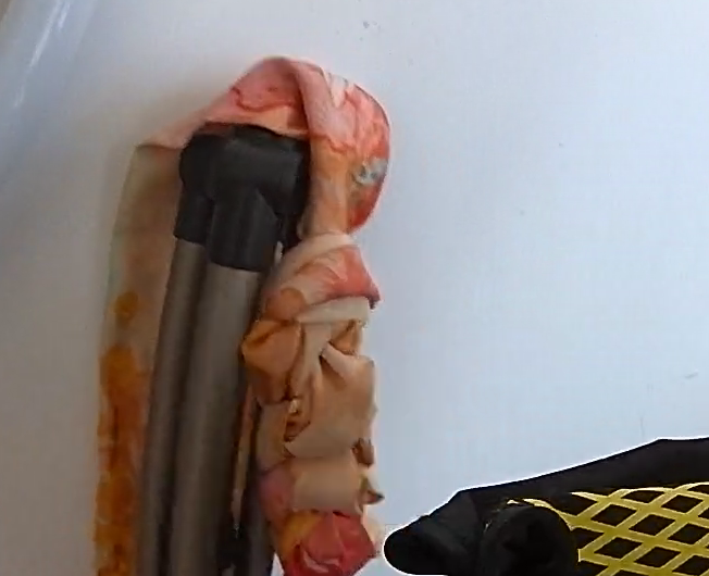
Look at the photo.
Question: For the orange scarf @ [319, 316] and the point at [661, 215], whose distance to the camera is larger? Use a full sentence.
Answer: Comparing the orange scarf @ [319, 316] with the point at [661, 215], the object at greater depth is the point at [661, 215].

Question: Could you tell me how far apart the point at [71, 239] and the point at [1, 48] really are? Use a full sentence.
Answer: The point at [71, 239] and the point at [1, 48] sit about 8.4 cm from each other.

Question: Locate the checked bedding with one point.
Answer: I don't see the checked bedding anywhere in the frame.

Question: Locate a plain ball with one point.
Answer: I can't see the plain ball here.

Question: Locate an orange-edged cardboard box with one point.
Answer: This image doesn't seem to have an orange-edged cardboard box in it.

